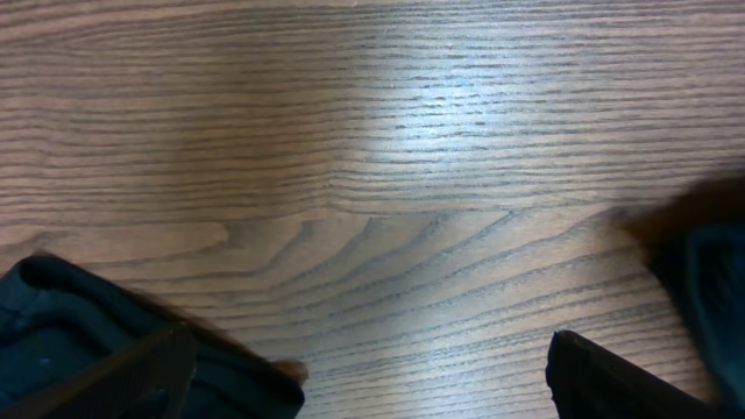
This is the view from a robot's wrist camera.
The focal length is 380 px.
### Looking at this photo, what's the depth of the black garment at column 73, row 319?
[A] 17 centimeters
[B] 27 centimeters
A

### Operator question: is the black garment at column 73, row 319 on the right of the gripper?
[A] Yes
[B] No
B

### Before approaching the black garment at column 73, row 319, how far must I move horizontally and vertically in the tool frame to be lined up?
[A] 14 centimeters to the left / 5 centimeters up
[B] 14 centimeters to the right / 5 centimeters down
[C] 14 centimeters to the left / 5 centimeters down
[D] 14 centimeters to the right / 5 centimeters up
C

